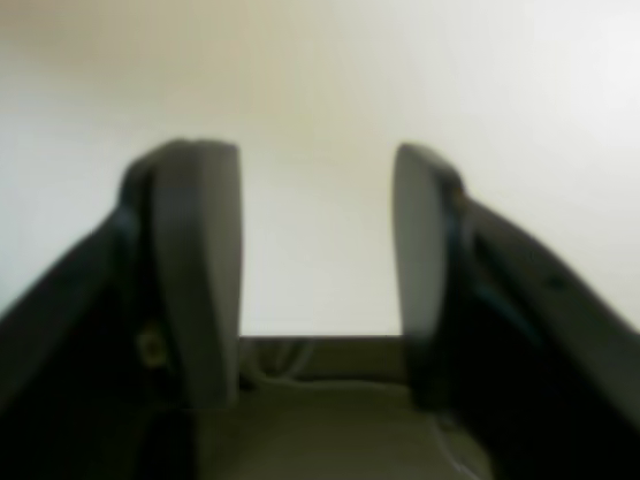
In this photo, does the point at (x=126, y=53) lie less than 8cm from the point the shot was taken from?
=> No.
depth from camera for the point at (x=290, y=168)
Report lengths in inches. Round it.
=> 8in.
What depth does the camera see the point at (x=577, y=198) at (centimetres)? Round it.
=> 20cm.
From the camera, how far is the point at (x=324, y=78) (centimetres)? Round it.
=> 19cm.
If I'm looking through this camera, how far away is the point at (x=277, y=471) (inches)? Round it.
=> 39in.
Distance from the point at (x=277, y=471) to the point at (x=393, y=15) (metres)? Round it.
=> 0.92m.
